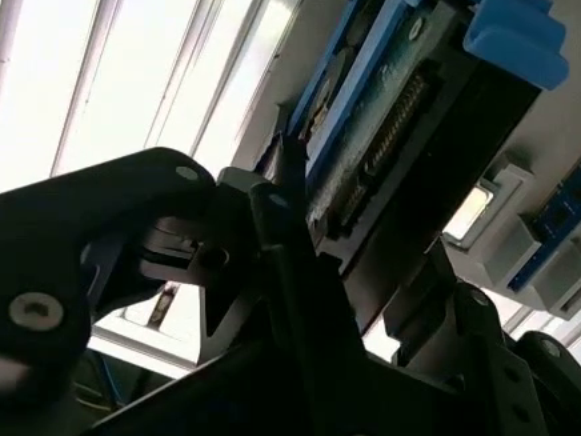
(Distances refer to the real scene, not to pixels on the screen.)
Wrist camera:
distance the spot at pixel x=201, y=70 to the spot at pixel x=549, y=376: 20.5 cm
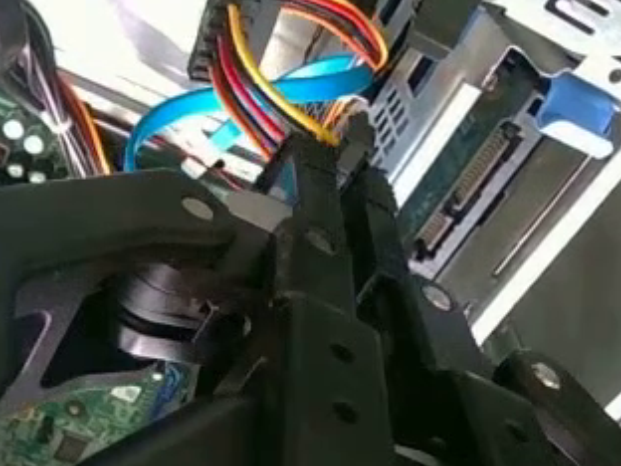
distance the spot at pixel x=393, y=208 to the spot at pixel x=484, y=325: 7.2 cm
